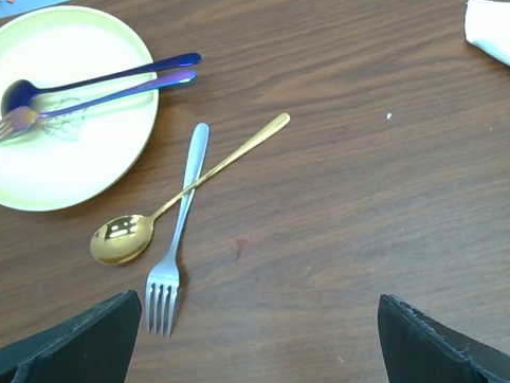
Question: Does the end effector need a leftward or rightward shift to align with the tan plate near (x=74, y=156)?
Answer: Left

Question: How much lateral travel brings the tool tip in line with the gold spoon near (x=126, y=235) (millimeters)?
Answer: 119 mm left

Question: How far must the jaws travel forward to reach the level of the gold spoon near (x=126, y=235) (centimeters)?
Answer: 15.1 cm

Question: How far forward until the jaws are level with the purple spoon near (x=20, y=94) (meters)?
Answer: 0.268 m

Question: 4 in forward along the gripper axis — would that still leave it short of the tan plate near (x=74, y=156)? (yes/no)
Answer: Yes

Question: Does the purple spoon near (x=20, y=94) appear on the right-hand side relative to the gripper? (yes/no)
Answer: No

